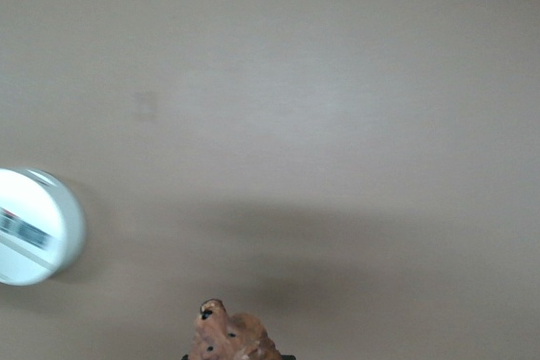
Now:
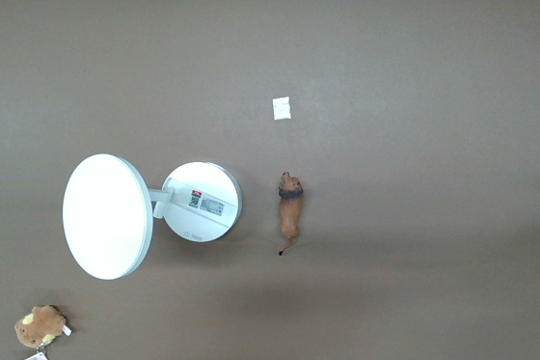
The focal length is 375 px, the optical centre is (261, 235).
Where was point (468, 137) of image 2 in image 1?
[399, 187]
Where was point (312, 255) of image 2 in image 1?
[174, 316]
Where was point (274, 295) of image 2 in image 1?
out of view
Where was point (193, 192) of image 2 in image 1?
[3, 211]
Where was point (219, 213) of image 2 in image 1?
[40, 246]
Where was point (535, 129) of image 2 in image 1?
[489, 190]
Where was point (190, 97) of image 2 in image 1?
[14, 70]
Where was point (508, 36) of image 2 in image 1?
[470, 53]
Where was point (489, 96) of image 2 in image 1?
[434, 135]
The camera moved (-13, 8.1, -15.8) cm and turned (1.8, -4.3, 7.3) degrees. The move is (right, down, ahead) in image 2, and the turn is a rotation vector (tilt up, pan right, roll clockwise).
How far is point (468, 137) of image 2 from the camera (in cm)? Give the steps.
Same point in image 1: (399, 187)
Lens distortion: small
Without the rotation = (399, 187) rotated by (-1.8, 4.3, -7.3) degrees = (424, 178)
Shift in x = 424 - 468 = -44 px
Pixels from centre = 424 - 261 = 163 px
Depth = (focal length * move right - pixels from centre * move ahead) / shift = (375 * (-13) - 163 * (-15.8)) / (-44) = (-4875 - (-2575.4)) / (-44) = -2299.6 / (-44) = 52.3 cm
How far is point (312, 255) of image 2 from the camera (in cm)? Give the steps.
Same point in image 1: (174, 316)
Lens distortion: small
Without the rotation = (174, 316) rotated by (-1.8, 4.3, -7.3) degrees = (214, 336)
Shift in x = 214 - 312 = -98 px
Pixels from centre = 214 - 261 = -47 px
Depth = (focal length * move right - pixels from centre * move ahead) / shift = (375 * (-13) - (-47) * (-15.8)) / (-98) = (-4875 - 742.6) / (-98) = -5617.6 / (-98) = 57.3 cm
